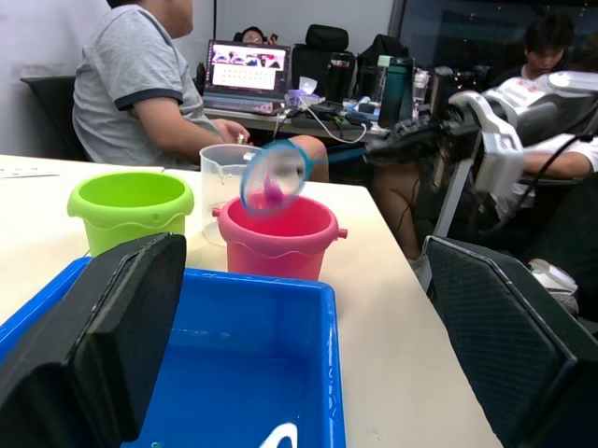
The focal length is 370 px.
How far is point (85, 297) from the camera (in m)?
0.060
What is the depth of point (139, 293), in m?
0.065
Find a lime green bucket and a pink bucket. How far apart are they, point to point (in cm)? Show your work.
Lime green bucket: pixel (106, 212), depth ≈ 33.9 cm
Pink bucket: pixel (285, 243), depth ≈ 31.8 cm
Gap in the image plane ≈ 16.7 cm
Depth gap = 33.9 - 31.8 = 2.1 cm
Straight-line distance = √(gap in the image plane² + depth gap²) = √(16.7² + 2.1²) = 16.8 cm
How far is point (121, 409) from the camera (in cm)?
6.1
